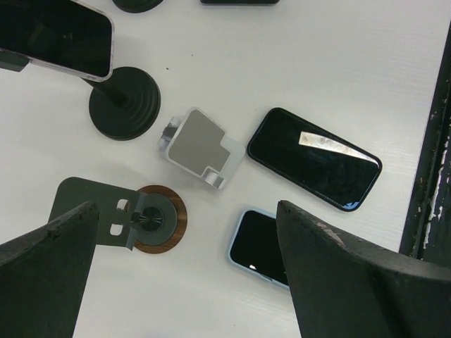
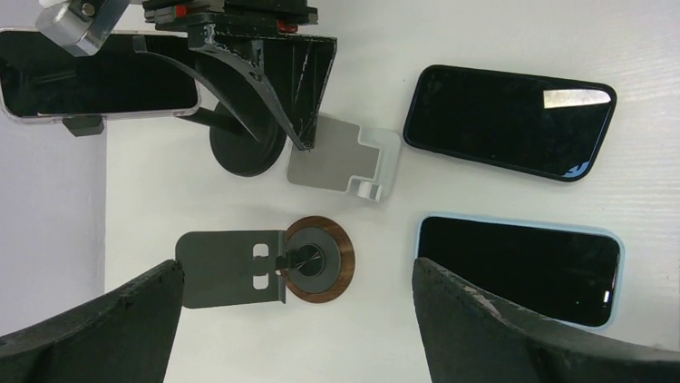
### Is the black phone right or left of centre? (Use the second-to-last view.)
right

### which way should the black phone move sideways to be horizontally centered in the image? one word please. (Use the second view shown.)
left

